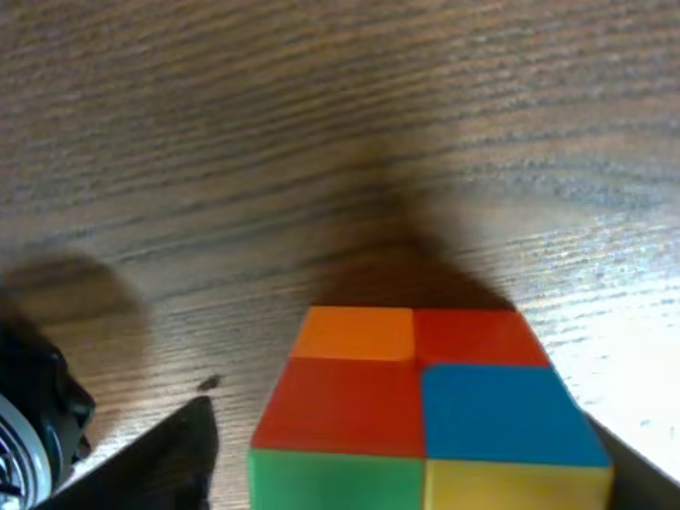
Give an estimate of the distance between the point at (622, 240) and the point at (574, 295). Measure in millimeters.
16 mm.
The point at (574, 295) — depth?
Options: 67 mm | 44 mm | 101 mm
101 mm
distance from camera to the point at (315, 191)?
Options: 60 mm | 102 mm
102 mm
